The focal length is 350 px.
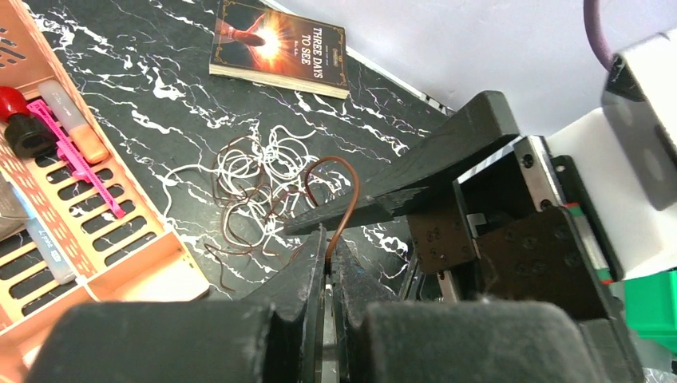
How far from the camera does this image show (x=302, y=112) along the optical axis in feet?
1.715

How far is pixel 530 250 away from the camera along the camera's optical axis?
0.449 feet

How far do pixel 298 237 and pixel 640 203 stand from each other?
375 millimetres

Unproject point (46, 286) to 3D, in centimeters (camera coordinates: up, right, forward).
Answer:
(-9.4, -29.1, 34.7)

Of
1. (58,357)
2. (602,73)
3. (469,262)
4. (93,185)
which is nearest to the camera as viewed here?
(58,357)

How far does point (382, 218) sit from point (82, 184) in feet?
1.228

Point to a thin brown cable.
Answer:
(357,189)

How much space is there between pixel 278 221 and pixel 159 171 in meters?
0.160

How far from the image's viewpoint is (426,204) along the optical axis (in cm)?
19.2

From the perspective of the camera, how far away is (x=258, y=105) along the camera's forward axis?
503 millimetres

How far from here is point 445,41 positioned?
549 mm

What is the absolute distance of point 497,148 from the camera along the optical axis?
0.140 m

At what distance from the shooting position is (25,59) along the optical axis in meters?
0.370

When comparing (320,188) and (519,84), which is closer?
(320,188)

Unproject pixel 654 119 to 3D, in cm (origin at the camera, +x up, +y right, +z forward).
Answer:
(2.2, 9.6, 10.1)

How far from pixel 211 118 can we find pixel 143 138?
8.9cm

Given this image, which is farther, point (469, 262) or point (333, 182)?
point (333, 182)

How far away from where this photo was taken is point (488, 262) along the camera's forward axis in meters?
0.156
